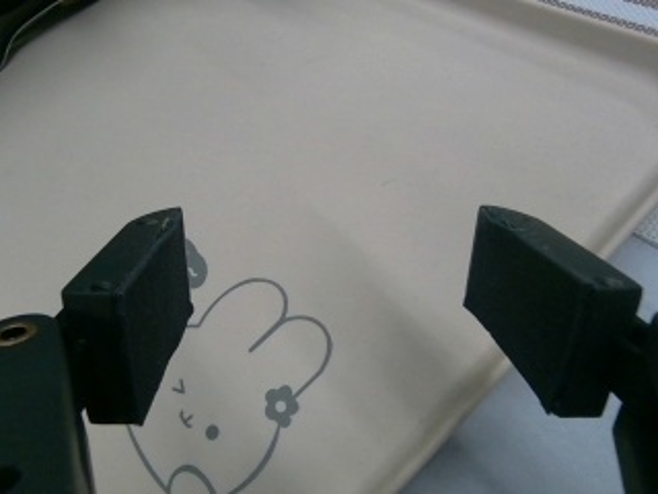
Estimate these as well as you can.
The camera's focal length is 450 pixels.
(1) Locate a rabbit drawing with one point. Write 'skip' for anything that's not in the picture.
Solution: [223, 410]
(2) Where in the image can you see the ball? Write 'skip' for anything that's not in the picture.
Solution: skip
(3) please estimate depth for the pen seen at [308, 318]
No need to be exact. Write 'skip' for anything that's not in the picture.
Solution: skip
